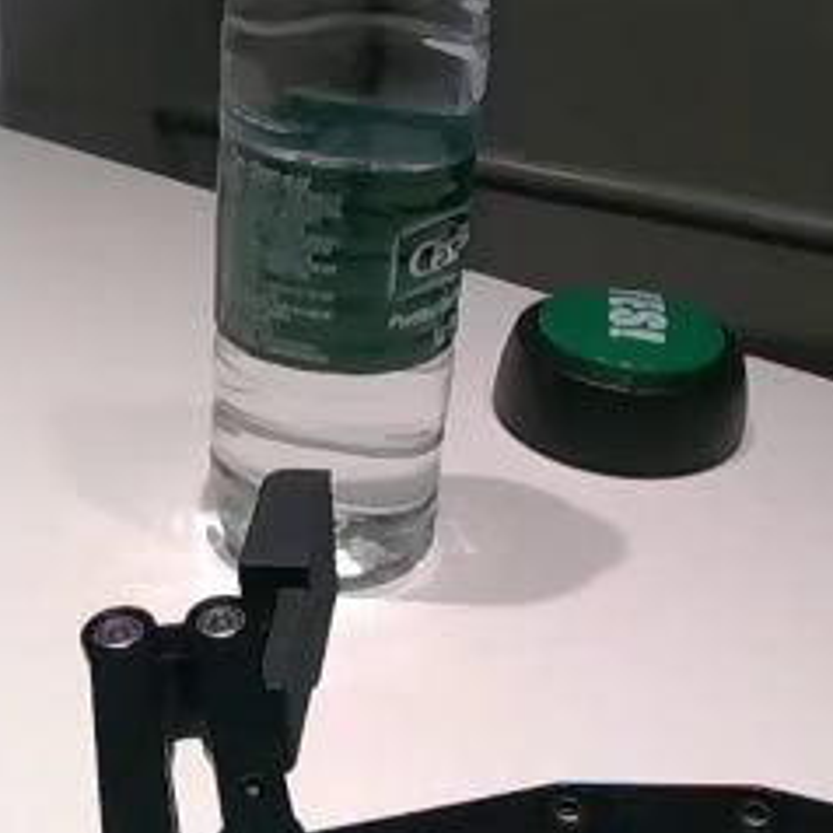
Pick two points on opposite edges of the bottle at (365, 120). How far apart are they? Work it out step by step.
Real size ≈ 5.7 cm
Opposite edges: (221, 110), (476, 128)
Size in pixels = √((476 - 221)² + (128 - 110)²) = 256 px
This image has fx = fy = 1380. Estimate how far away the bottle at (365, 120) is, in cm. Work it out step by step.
Distance = focal length · real size / size in pixels = 1380 · 5.7 / 256 = 30.7 cm
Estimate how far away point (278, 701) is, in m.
0.14
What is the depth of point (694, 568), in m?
0.39
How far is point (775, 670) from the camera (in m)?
0.36
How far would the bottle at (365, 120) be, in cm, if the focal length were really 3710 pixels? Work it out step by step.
Distance = focal length · real size / size in pixels = 3710 · 5.7 / 256 = 82.6 cm
